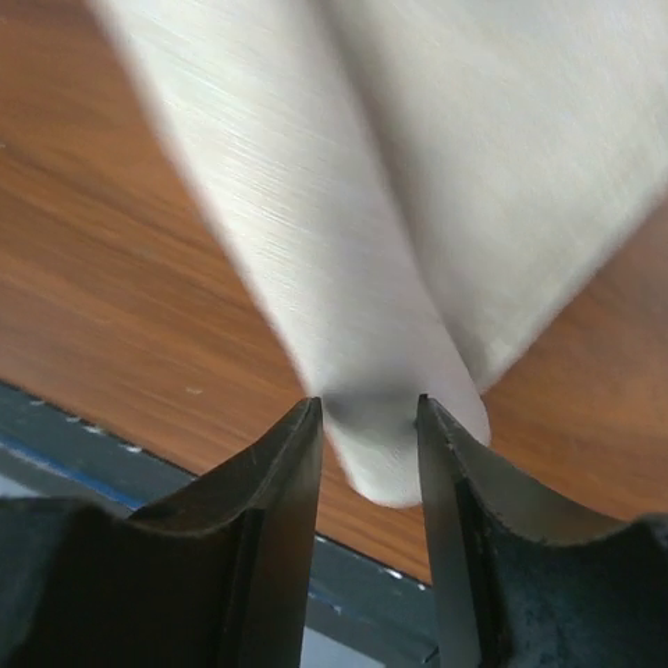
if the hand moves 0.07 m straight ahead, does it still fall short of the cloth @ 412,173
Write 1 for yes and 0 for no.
0
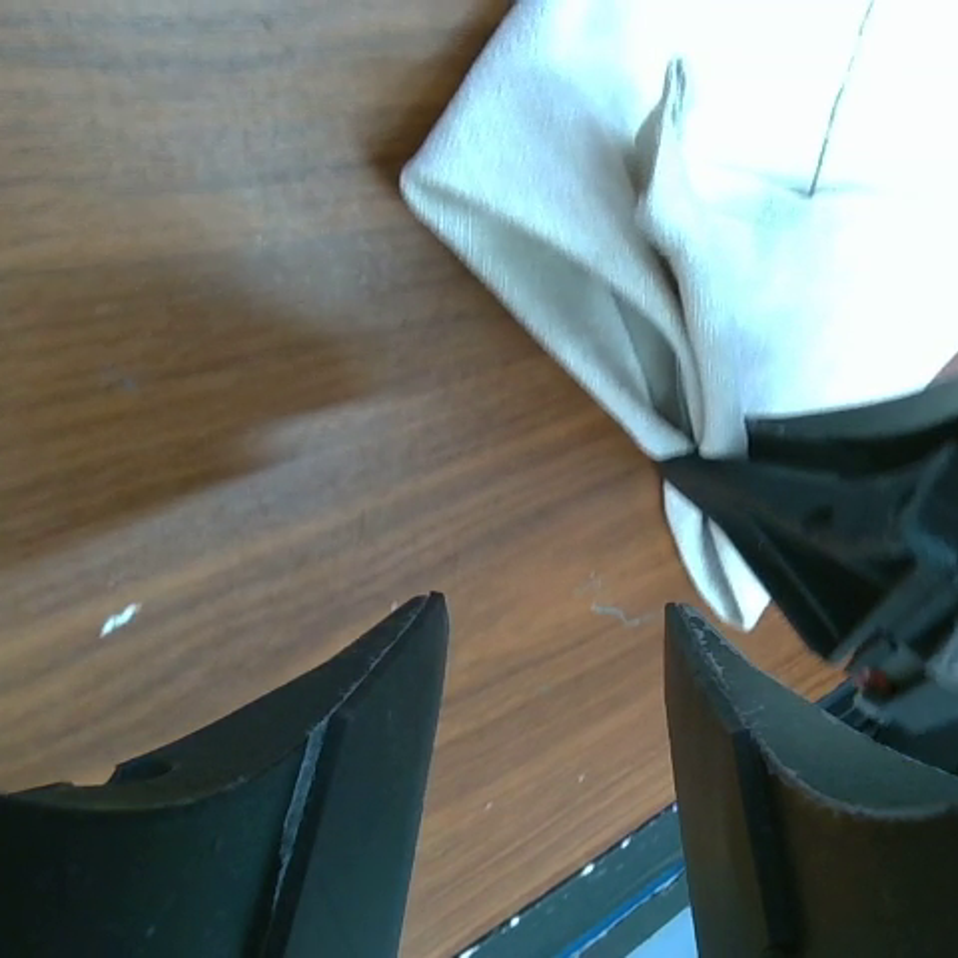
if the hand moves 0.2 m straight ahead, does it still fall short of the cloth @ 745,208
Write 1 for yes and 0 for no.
0
